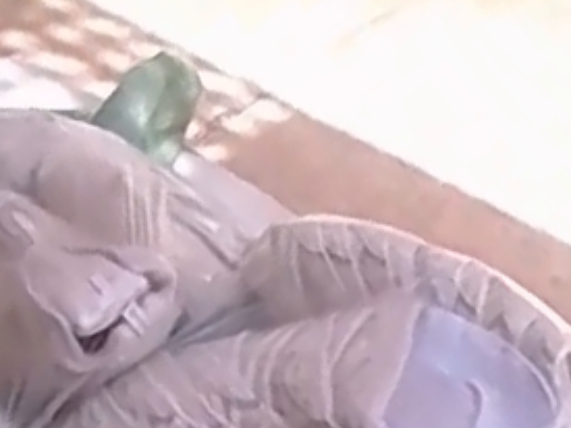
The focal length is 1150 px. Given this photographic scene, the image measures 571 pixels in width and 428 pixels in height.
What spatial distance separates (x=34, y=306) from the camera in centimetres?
94.4

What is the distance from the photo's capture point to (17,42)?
1.580 meters

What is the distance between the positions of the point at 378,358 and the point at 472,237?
1.387 ft

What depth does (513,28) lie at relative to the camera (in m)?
1.762

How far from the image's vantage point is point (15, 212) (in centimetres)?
101.6

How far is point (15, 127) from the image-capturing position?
3.760ft

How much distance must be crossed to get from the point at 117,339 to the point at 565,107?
2.966 ft

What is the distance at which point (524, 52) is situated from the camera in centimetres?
172.2

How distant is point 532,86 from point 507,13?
17.3cm

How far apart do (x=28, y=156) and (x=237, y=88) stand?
494mm

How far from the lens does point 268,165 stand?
4.581ft

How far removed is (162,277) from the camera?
0.993m

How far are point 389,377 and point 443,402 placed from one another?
56mm

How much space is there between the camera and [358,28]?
5.736 ft

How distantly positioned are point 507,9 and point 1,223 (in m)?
1.040

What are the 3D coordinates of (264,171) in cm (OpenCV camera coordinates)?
(-2.6, -5.1, 138.6)

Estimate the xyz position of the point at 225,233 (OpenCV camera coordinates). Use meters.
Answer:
(-0.059, 0.019, 1.126)

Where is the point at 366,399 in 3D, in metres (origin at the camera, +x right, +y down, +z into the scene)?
(0.063, 0.147, 0.930)
